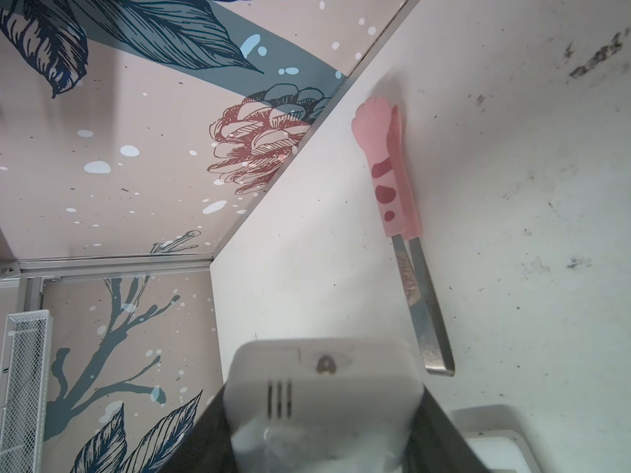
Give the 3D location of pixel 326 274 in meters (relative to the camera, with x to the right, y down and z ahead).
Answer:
(0.016, 0.047, 0.349)

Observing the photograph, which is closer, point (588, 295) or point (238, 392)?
point (238, 392)

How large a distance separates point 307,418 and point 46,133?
18.01 inches

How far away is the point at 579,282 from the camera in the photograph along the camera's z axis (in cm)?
15.6

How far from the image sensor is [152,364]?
25.97 inches

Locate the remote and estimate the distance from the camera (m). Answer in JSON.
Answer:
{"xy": [314, 389], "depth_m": 0.067}

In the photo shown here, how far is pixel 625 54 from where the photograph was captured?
0.140 metres

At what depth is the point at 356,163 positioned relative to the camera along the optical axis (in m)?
0.304

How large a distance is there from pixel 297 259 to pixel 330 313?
0.096 meters

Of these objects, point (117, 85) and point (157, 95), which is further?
point (157, 95)

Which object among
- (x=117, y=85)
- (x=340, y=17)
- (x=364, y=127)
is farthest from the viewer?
(x=117, y=85)

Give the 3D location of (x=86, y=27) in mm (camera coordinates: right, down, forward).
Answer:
(-212, -182, 251)

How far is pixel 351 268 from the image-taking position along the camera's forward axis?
312 millimetres

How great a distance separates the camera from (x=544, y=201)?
16.9cm

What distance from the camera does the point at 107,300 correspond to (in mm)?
655

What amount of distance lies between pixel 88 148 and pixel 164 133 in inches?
4.03

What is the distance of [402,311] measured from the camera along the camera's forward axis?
257mm

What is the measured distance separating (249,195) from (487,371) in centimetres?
48.2
